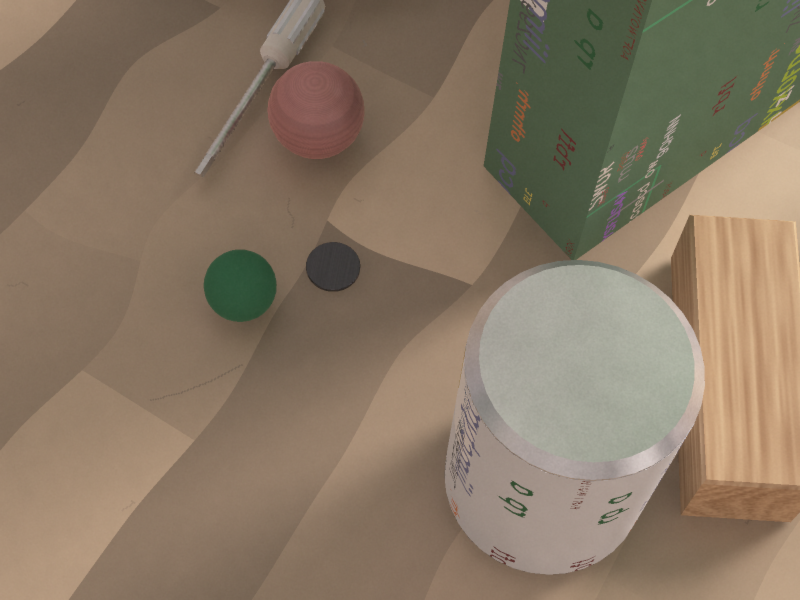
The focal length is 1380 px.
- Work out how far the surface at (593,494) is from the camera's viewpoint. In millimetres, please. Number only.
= 419
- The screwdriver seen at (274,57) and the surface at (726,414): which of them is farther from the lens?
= screwdriver seen at (274,57)
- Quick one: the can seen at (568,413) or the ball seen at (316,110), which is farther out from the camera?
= ball
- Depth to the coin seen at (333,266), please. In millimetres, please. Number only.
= 554
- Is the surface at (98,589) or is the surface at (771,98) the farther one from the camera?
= surface at (771,98)
